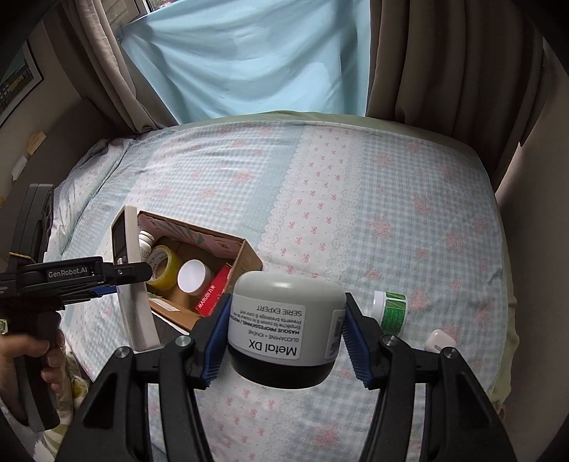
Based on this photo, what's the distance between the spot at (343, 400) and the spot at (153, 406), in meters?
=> 0.381 m
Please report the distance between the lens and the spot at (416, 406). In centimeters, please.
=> 22.9 cm
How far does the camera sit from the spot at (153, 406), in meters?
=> 0.294 m
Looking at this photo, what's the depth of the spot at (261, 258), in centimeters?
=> 42.5 cm
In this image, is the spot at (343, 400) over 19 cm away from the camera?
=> yes
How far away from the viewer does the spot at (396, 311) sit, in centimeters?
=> 27.0 cm
